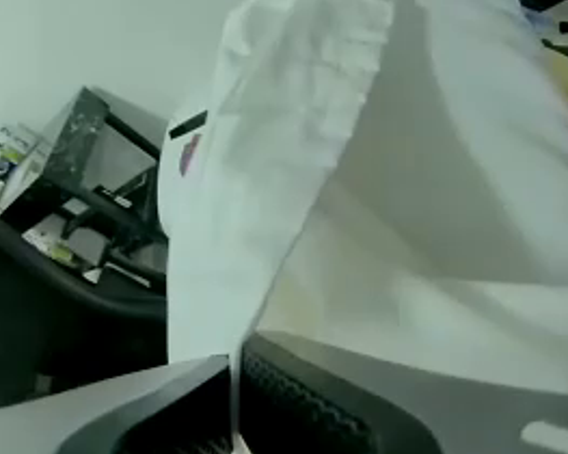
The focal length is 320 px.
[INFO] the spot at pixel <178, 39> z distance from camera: 104.5 centimetres
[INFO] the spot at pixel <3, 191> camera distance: 132.0 centimetres
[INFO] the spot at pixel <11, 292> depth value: 39.7 centimetres
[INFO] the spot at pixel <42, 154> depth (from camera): 101.3 centimetres
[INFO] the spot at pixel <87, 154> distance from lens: 105.5 centimetres
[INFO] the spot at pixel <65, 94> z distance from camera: 114.0 centimetres
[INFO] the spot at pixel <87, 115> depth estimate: 110.1 centimetres
